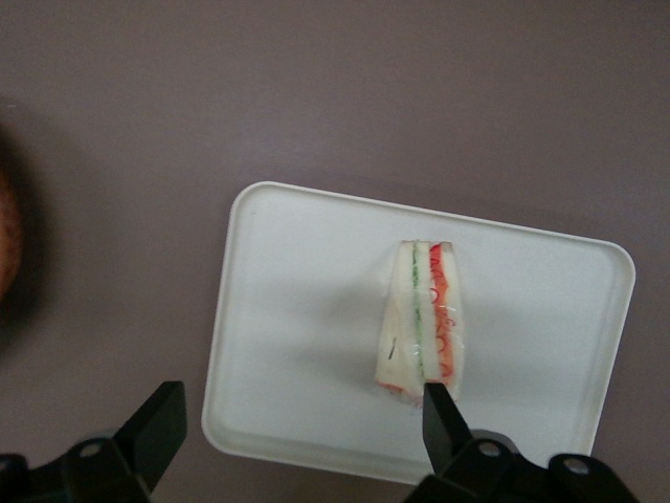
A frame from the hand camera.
Input: Is the cream tray at column 305, row 315 beyond where the jaws end up after a 10 centimetres advance along their pointing direction?
Output: yes
Input: Is the closest approach of the TCP's axis to the cream tray at column 305, row 315 within 3 centimetres?
Output: no
